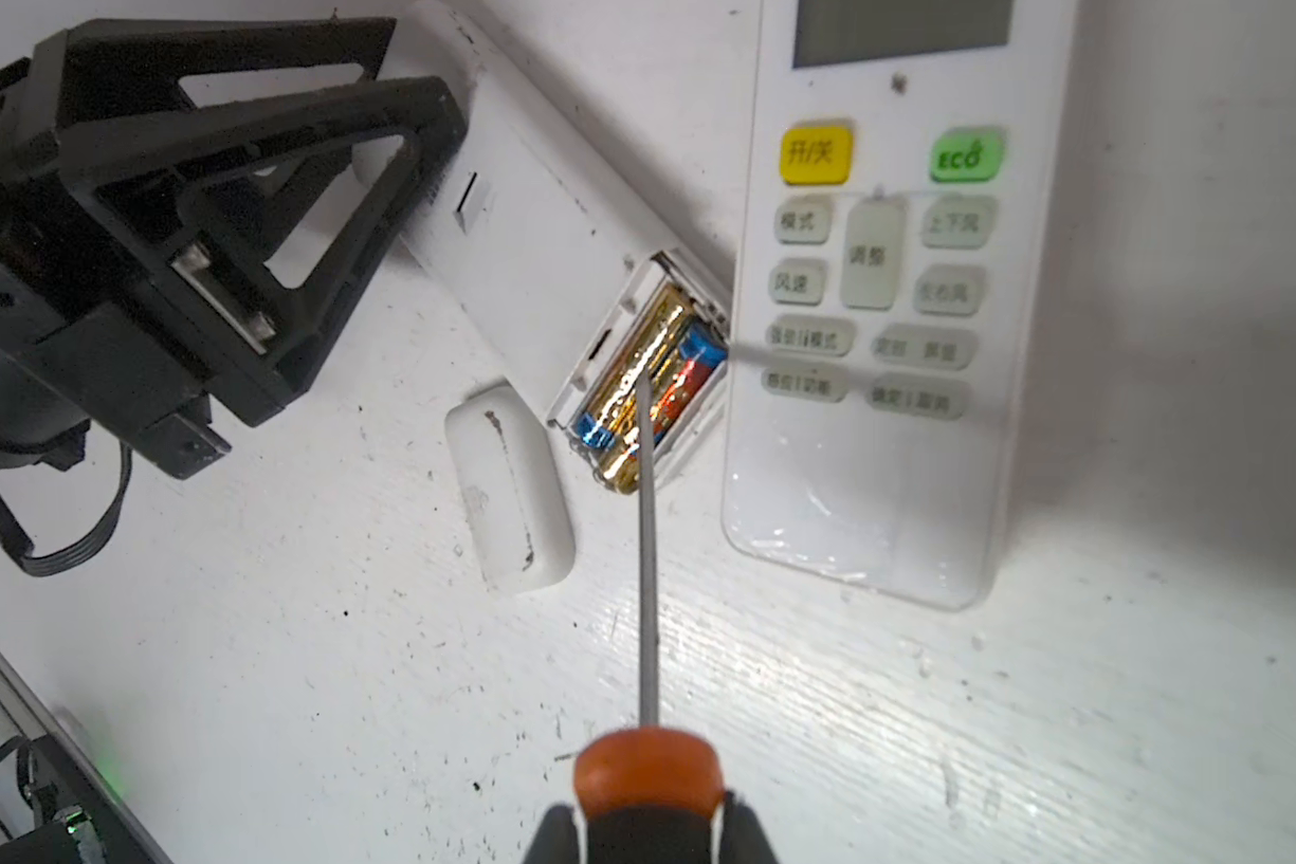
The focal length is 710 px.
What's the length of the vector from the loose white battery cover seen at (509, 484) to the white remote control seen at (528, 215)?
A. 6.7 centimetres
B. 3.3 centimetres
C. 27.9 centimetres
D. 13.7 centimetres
A
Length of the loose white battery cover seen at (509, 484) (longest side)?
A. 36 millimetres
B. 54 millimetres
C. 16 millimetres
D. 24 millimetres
B
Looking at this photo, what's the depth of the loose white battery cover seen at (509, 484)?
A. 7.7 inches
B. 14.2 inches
A
